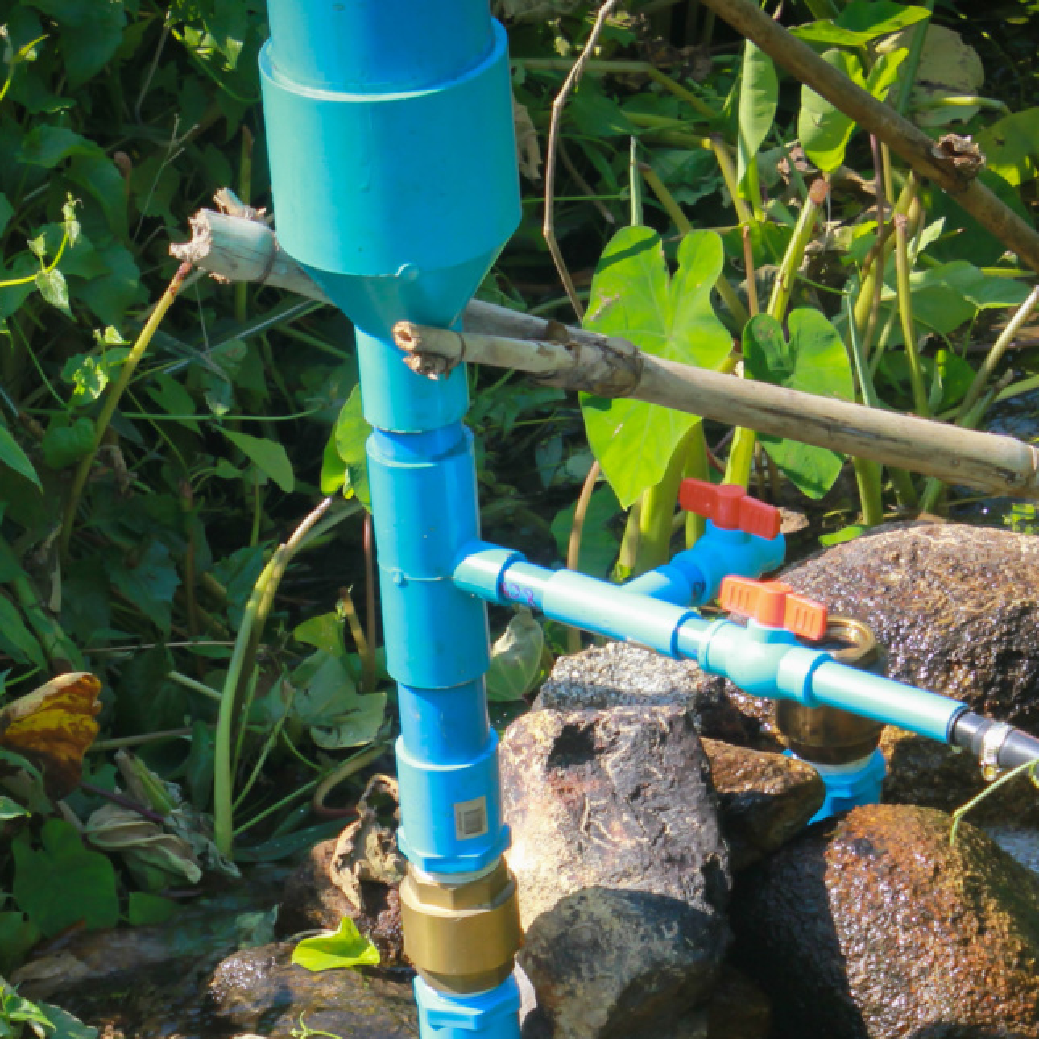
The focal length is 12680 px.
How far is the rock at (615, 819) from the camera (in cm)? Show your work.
Edges: (503, 815), (718, 815)
Actual size ≈ 11.1 cm
Size in pixels = 718 - 503 = 215 px
Depth = focal length · actual size / size in pixels = 12680 · 11.1 / 215 = 654.6 cm
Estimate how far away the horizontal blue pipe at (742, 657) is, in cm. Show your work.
Edges: (453, 573), (961, 715)
Actual size ≈ 26.3 cm
Size in pixels = √((961 - 453)² + (715 - 573)²) = 527 px
Depth = focal length · actual size / size in pixels = 12680 · 26.3 / 527 = 632.8 cm
